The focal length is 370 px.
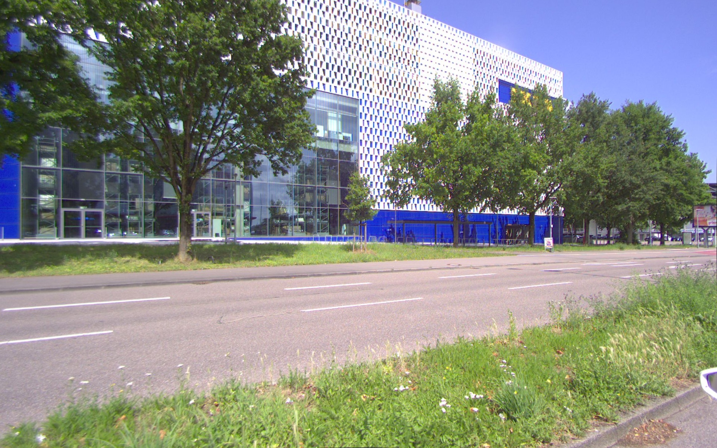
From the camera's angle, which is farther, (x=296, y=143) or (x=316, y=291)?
(x=296, y=143)

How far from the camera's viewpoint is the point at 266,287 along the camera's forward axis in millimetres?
10275

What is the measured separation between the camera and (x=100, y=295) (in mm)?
9309

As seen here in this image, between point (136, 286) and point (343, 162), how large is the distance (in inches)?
1597

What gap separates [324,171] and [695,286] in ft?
149

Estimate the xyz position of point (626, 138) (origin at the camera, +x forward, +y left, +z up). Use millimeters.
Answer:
(44425, -32066, 10267)

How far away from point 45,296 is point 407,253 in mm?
17114

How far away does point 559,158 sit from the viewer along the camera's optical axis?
1386 inches

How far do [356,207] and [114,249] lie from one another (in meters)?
13.1

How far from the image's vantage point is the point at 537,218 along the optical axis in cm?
6135

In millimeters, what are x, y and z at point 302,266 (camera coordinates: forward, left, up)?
(16250, 2611, -1686)

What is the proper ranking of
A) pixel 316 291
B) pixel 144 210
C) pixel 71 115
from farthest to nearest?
pixel 144 210 → pixel 71 115 → pixel 316 291

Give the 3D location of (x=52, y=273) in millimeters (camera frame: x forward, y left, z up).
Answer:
(12799, 10734, -1580)

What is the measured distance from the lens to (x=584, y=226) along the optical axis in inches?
1818

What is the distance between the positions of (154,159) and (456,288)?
14538 mm

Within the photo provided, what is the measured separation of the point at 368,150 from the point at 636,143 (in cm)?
3146

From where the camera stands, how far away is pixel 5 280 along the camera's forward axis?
37.1 feet

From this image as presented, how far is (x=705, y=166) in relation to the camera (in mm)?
54896

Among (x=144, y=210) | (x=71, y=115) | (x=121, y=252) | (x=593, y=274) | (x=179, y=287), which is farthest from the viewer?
(x=144, y=210)

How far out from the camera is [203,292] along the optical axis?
9789 millimetres

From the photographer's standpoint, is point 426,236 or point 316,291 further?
point 426,236

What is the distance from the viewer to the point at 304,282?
1186cm

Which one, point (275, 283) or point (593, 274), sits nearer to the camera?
point (275, 283)
